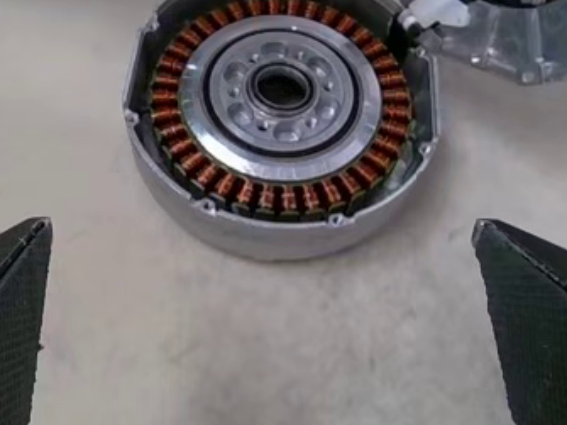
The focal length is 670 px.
**Question:** What depth does the camera see the point at [175, 156] at? Tell me briefly.
**Answer:** Close to 179 millimeters.

**Question:** Check whether the distance from the camera to the point at [11, 271] exceeds 40 millimeters. Return a boolean.
**Answer:** true

**Question:** Distance of the point at [2, 49] relative to the point at [379, 227]? Tell me briefly.
**Answer:** Best guess: 139 millimeters.

**Question:** The point at [34, 275] to the point at [175, 156], how far? Tell me briefly.
**Answer:** ~87 millimeters

